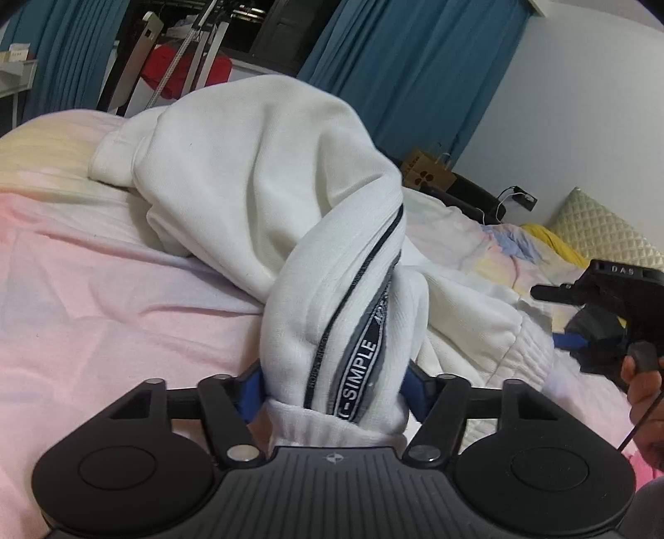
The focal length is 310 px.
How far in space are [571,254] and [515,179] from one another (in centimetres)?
78.2

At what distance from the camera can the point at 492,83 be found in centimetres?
177.0

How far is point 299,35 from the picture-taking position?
1.527m

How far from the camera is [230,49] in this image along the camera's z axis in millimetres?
1369

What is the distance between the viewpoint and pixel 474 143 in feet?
6.603

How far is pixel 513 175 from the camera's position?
1.772 meters

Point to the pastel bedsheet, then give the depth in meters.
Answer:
(103, 265), 0.189 meters

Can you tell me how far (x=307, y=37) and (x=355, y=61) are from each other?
424 millimetres

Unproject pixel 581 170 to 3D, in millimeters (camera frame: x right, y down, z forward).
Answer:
(1540, -742, 1364)

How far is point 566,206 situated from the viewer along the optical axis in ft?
4.674

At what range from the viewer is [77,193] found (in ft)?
0.729

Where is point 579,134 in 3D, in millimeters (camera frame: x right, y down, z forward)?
(1581, -1001, 1334)

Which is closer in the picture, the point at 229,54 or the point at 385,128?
the point at 229,54

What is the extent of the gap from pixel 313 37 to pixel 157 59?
44.07 inches

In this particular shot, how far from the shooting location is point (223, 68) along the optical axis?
1128 mm

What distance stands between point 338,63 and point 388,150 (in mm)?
704

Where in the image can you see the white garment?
(248, 174)
